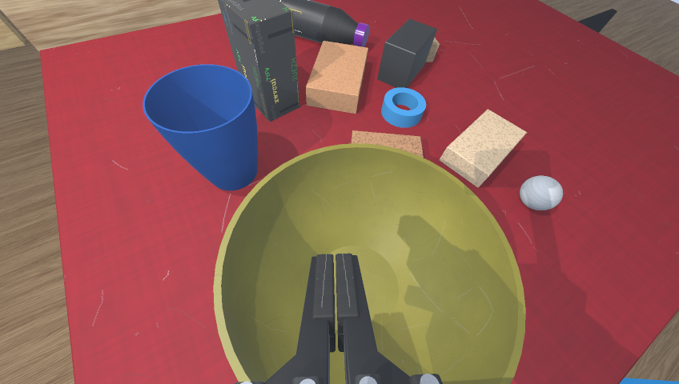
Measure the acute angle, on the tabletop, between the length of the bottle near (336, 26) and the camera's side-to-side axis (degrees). 23
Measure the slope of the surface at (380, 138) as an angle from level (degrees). 0
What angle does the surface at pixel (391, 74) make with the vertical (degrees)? 0
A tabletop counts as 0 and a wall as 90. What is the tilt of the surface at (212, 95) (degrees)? 83
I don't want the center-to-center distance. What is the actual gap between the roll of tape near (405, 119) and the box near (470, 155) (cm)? 5
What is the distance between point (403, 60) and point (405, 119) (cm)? 8
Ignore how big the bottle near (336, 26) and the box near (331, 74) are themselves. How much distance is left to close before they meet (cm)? 2
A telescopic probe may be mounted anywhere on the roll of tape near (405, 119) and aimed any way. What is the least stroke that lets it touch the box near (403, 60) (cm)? 2
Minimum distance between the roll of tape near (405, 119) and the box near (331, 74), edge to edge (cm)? 3
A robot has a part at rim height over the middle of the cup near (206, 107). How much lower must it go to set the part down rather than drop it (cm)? 9
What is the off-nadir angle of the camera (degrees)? 32
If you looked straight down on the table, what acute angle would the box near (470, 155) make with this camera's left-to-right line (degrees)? 45
